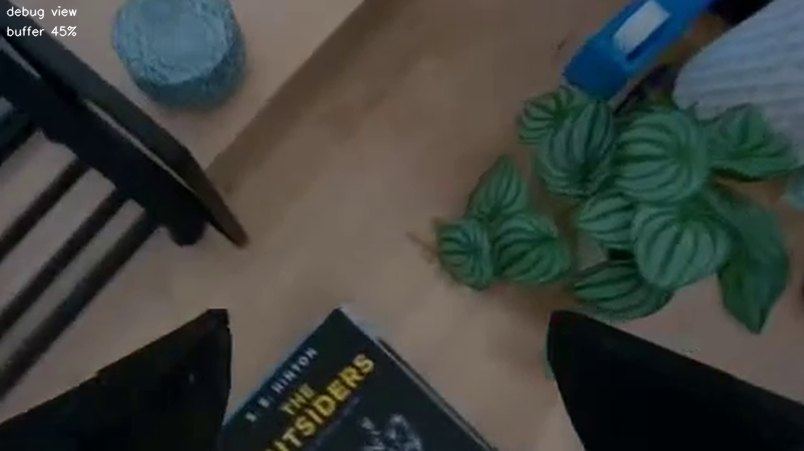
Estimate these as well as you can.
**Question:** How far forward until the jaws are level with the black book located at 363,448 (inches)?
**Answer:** 7.8

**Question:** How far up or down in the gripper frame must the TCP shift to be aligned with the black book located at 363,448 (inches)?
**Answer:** 8.0 down

